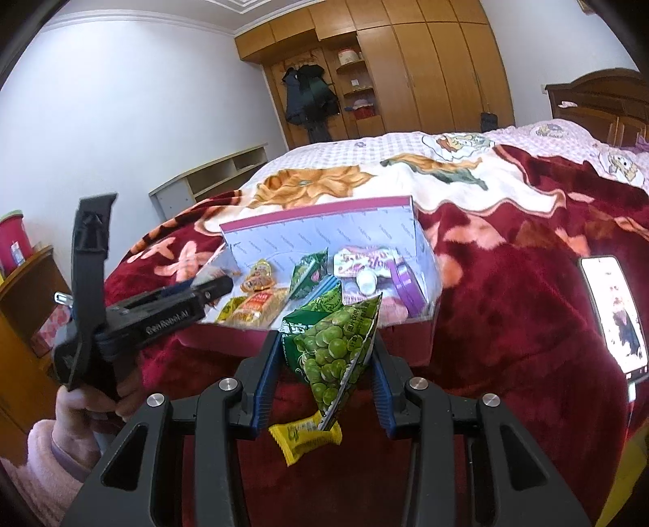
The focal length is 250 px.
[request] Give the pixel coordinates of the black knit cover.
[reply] black knit cover not found
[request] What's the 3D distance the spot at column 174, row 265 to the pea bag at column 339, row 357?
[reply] around 49 cm
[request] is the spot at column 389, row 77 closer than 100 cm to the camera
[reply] no
